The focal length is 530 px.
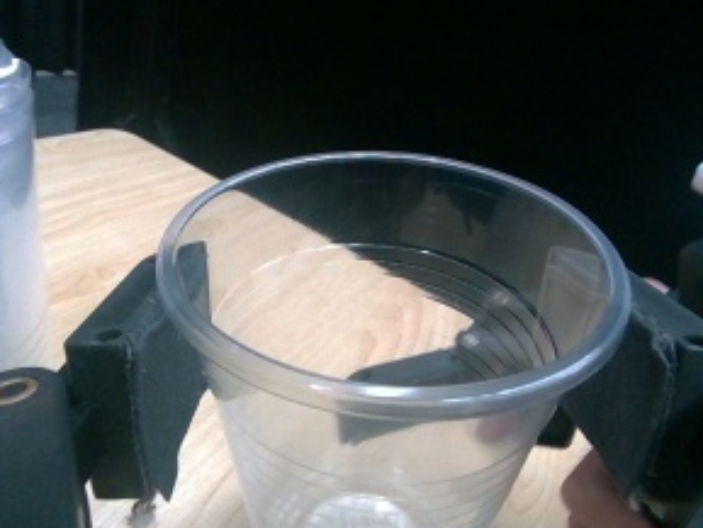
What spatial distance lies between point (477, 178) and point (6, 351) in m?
0.11

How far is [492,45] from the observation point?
2.863 ft

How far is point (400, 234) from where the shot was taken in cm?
14.3

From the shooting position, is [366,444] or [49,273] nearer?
[366,444]

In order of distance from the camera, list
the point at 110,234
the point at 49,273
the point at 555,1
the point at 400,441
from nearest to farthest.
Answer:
the point at 400,441, the point at 49,273, the point at 110,234, the point at 555,1

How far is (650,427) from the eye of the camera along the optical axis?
0.252 feet

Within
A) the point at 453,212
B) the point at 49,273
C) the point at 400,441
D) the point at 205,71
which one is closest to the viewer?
the point at 400,441

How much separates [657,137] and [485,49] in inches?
11.69

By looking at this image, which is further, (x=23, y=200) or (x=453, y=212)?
(x=453, y=212)

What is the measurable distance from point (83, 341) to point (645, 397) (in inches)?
3.10

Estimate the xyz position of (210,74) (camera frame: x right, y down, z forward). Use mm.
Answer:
(-339, -455, 1250)

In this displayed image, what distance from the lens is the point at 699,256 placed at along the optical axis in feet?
0.43

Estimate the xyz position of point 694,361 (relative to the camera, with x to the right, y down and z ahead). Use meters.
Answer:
(0.045, 0.013, 0.072)

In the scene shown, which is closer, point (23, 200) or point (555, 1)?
point (23, 200)

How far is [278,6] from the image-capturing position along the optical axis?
1.09 meters

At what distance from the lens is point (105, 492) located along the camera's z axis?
76 mm

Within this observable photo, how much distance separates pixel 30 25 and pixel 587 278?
2.54 m

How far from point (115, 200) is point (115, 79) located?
120.4 centimetres

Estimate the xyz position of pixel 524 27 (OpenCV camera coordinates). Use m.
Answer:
(0.270, -0.371, 0.841)

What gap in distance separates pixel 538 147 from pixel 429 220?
0.81m

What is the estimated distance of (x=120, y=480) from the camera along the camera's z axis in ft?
0.24

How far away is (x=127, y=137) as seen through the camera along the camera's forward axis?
1.723ft

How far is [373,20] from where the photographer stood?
976mm
